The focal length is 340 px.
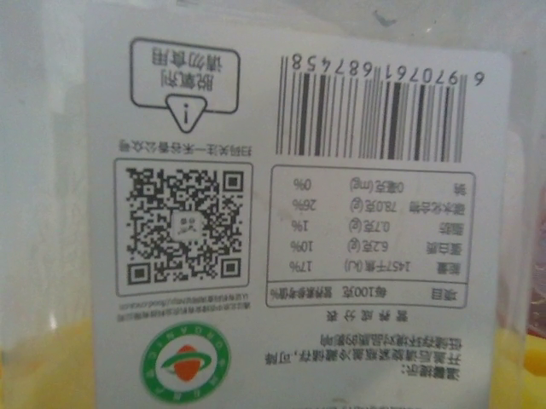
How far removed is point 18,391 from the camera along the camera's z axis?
57 millimetres

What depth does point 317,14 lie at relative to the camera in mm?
106

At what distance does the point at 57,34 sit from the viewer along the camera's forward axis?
0.091 metres

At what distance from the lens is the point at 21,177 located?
92 millimetres

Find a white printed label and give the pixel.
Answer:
[341, 213]

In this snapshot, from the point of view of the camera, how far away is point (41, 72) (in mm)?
91

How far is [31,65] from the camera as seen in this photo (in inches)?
3.57

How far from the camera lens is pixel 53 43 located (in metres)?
0.091
